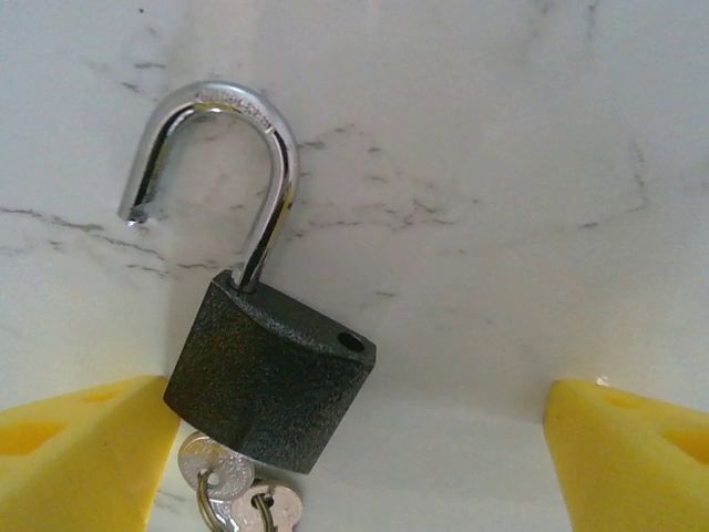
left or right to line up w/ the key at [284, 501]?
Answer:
left
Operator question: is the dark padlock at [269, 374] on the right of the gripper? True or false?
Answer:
false
